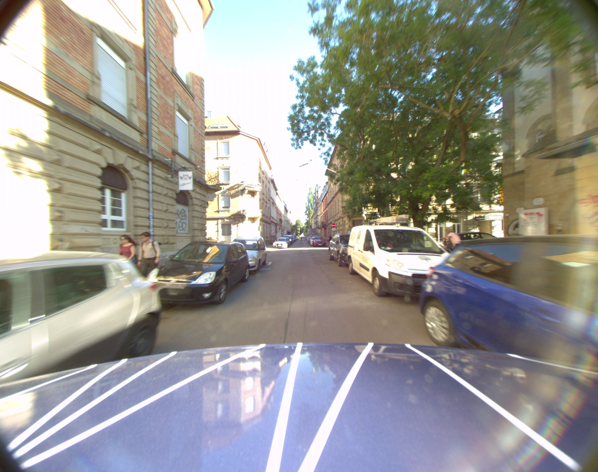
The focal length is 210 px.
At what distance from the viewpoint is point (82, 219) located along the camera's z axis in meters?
5.62

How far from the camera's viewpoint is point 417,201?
11.2 m

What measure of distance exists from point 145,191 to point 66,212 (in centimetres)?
286

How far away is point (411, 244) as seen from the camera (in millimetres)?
6583

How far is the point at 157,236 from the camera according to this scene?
27.4 feet

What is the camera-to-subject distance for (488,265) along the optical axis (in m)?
2.50

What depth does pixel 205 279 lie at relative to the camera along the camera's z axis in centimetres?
472

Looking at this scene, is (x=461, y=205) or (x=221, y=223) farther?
(x=221, y=223)

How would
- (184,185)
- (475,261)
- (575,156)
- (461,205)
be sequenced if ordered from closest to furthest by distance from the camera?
(475,261), (575,156), (184,185), (461,205)

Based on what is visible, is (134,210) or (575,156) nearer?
(575,156)

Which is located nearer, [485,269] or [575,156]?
[485,269]

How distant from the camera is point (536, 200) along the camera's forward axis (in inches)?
381

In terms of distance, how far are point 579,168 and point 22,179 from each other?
12.3 m

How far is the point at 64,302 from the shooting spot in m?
1.87

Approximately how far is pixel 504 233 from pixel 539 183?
5829 mm

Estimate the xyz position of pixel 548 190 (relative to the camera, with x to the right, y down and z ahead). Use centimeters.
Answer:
(1086, -209, 919)

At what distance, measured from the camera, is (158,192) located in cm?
847

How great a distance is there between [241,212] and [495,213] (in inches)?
1236

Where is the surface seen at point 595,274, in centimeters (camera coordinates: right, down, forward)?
(201, 25, 143)

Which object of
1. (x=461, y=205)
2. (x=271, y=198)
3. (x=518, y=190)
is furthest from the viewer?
(x=271, y=198)

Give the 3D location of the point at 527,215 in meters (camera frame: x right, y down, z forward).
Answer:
(10.55, -1.05, 9.73)

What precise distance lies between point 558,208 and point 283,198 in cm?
6253

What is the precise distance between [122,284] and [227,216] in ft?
81.0
